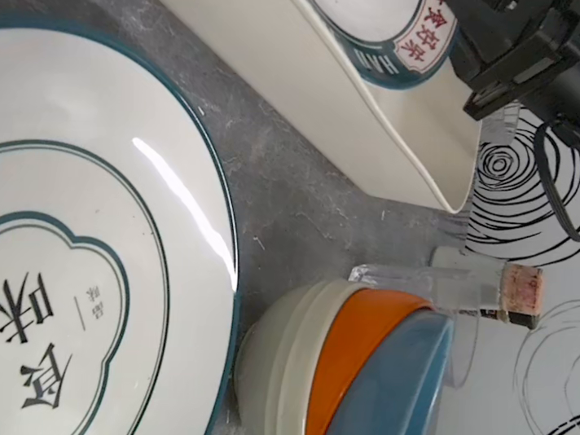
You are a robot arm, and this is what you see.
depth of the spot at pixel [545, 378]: 779 millimeters
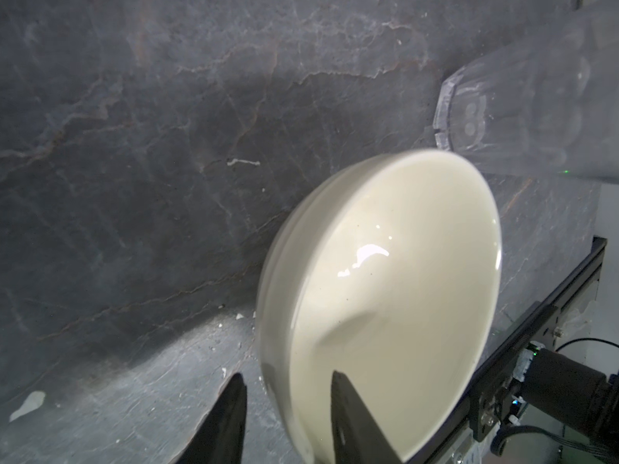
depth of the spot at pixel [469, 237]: 124 millimeters
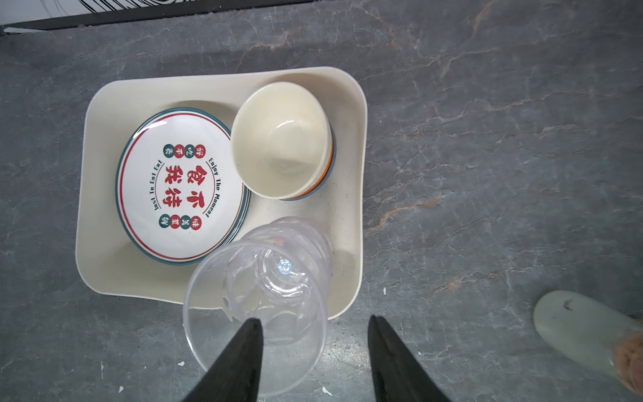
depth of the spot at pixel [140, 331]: 356 millimeters
